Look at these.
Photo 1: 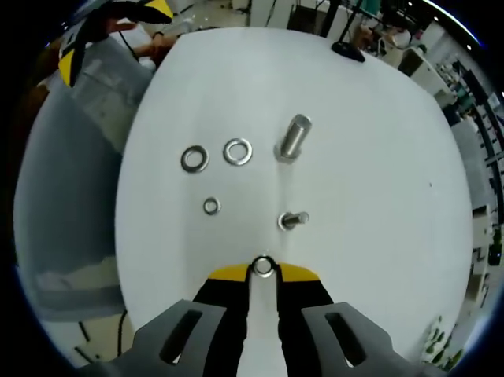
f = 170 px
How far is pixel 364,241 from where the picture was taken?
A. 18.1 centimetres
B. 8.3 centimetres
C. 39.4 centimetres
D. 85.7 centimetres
A
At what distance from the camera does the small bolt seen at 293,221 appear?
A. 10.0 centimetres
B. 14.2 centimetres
B
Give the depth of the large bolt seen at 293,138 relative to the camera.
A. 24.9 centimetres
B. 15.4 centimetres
B
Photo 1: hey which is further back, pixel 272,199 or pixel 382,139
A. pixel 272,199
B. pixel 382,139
B
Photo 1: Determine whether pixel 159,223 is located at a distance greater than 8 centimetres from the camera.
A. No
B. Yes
B
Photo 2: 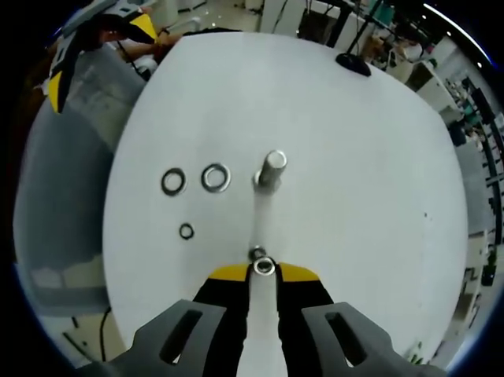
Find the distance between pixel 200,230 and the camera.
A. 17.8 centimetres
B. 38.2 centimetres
A
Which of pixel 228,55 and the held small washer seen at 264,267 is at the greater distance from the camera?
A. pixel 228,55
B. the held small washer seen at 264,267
A
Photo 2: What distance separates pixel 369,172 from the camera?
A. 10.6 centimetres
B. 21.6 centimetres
B
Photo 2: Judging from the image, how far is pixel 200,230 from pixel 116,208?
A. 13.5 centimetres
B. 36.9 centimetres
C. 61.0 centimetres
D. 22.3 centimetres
A
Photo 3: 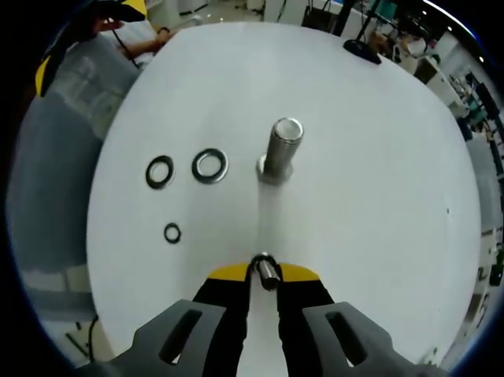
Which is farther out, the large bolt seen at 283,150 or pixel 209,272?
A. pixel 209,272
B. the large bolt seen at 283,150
A
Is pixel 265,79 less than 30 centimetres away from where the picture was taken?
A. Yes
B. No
A
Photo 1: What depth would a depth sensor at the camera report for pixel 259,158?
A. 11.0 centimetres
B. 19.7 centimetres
B
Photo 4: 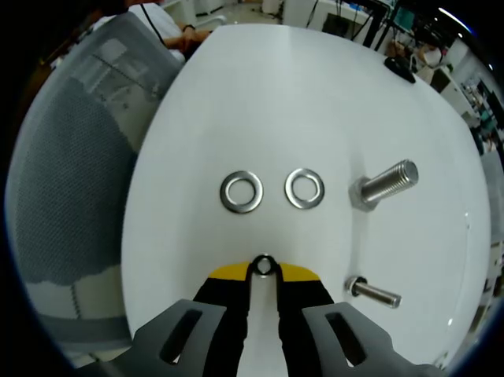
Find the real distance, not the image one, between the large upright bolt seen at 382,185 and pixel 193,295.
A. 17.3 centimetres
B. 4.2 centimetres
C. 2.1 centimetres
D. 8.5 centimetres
A
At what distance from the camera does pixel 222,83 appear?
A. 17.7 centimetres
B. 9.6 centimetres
A
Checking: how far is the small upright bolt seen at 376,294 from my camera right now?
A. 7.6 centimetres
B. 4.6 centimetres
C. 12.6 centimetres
A
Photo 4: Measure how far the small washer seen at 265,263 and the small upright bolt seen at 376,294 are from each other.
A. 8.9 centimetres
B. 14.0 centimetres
A
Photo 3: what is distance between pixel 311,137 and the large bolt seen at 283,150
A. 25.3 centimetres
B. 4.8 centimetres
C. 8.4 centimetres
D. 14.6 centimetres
C
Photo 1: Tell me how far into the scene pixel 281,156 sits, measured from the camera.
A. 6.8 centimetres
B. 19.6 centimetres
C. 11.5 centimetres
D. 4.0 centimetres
B
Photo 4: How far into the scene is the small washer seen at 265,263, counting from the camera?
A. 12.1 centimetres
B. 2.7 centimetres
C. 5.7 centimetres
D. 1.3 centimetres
A
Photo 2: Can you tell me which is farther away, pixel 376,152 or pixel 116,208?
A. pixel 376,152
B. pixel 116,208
A
